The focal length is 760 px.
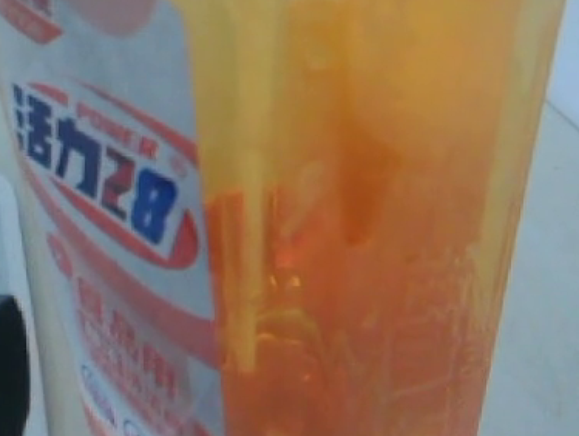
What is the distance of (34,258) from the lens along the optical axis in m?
0.31

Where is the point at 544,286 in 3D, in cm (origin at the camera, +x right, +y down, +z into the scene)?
(10.1, 2.7, 30.2)

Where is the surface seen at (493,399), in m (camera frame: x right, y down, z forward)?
(0.068, 0.060, 0.261)

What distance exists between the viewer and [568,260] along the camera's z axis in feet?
1.03

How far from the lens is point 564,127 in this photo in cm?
38.8

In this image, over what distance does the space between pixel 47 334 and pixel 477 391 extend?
0.15 meters

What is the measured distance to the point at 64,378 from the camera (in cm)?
27.0

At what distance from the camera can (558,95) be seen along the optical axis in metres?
0.39

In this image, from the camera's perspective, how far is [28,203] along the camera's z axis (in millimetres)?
341

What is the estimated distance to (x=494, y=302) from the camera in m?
0.29

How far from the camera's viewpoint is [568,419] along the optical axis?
0.26 m
